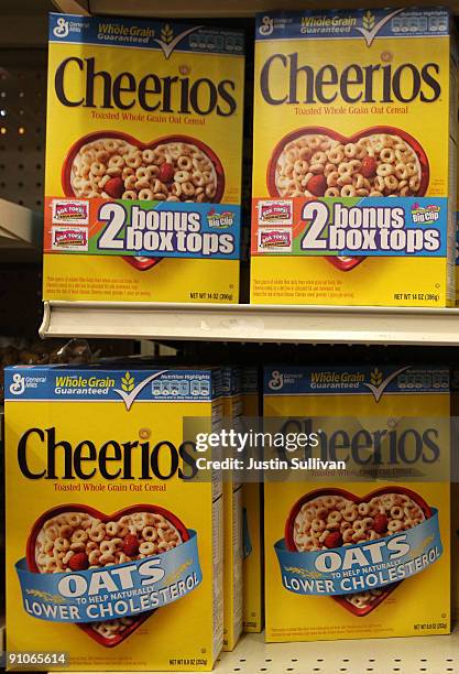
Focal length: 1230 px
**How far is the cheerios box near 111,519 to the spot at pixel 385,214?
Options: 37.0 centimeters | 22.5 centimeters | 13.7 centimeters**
37.0 centimeters

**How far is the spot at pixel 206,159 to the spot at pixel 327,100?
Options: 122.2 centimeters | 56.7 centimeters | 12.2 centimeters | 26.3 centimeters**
12.2 centimeters

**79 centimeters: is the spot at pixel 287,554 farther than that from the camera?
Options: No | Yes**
Yes

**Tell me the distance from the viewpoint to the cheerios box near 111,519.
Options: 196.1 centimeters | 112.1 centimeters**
112.1 centimeters

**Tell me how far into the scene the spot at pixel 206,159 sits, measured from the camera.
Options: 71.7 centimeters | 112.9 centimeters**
112.9 centimeters

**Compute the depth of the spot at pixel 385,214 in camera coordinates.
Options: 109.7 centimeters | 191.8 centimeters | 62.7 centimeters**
109.7 centimeters

